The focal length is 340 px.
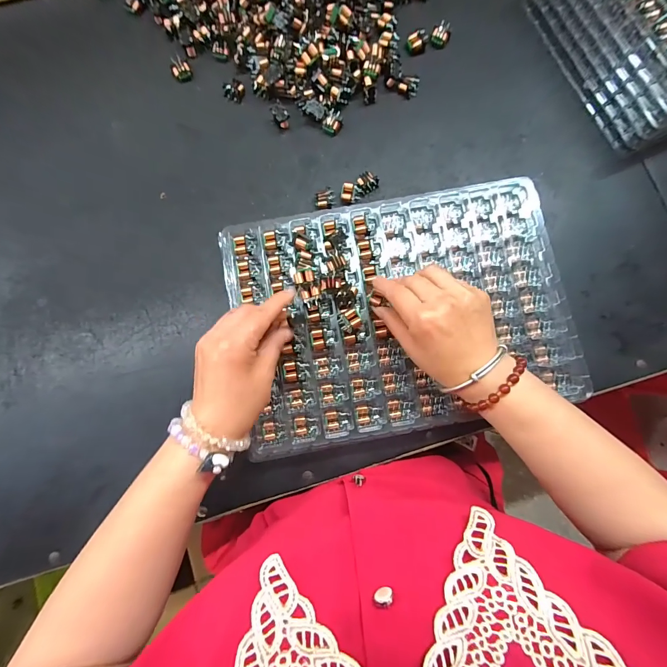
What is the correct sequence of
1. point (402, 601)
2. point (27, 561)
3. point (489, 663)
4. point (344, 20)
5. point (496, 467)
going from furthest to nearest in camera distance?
point (496, 467)
point (344, 20)
point (27, 561)
point (402, 601)
point (489, 663)

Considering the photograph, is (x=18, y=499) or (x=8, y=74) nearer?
(x=18, y=499)

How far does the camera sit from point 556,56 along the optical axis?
418mm

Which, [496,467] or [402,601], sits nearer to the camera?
[402,601]

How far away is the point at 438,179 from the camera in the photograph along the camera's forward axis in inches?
15.41

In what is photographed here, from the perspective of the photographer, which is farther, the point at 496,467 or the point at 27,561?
the point at 496,467

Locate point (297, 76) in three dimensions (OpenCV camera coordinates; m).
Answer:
(-0.041, -0.297, 0.387)

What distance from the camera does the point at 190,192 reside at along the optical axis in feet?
1.289

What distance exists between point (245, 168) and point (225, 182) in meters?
0.030

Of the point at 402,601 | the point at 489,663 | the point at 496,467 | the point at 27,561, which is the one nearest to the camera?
the point at 489,663

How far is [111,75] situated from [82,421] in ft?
1.349

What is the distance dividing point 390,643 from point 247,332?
202 millimetres

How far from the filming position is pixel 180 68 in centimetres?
39.9

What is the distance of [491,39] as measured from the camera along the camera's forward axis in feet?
1.381

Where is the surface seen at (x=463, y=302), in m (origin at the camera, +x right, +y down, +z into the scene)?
(0.101, -0.024, 0.260)

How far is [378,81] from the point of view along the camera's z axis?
1.338 feet

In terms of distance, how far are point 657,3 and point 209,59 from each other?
487 mm

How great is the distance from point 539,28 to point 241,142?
39.9 centimetres

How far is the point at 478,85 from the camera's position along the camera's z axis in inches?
16.25

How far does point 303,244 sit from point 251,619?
28.6 cm

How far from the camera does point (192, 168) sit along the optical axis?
39.9cm

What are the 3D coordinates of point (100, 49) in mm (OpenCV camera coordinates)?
(-288, -351, 415)

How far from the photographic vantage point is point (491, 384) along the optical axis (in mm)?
271
